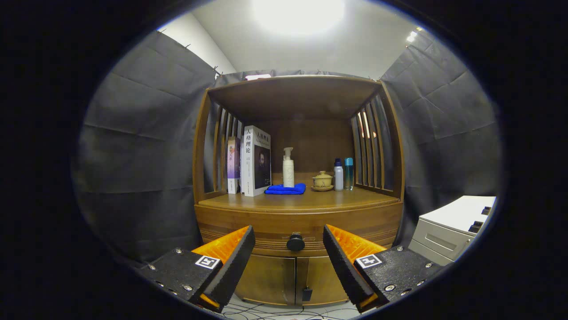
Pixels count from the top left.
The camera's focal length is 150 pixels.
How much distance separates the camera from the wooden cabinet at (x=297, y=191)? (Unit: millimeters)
It's roughly 493 mm from the lens.
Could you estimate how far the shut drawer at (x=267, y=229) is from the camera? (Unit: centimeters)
Looks like 29.9 cm.
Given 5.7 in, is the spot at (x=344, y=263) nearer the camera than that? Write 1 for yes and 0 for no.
1
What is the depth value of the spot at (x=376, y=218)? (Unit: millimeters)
Close to 278 mm.
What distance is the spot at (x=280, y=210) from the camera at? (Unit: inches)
I'd estimate 12.2 in.
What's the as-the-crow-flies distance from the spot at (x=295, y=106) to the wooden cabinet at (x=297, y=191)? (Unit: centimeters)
~36.8 cm
